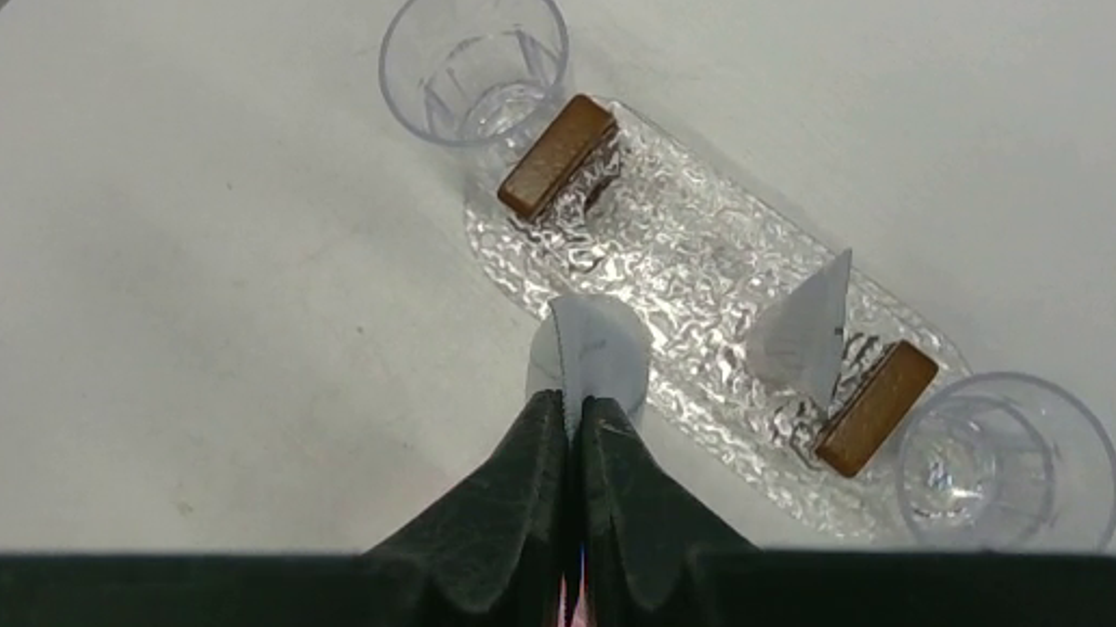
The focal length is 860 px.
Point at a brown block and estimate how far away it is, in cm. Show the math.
Pixel: (887, 392)
Edges: (830, 463), (921, 353)
Span in pixels = √((921 − 830)² + (463 − 353)²) = 143 px
Actual span ≈ 5.7 cm
Distance = focal length × actual span / span in pixels = 860 × 5.7 / 143 = 34.3 cm
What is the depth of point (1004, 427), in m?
0.41
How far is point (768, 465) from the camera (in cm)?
41.9
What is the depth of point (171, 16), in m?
0.48
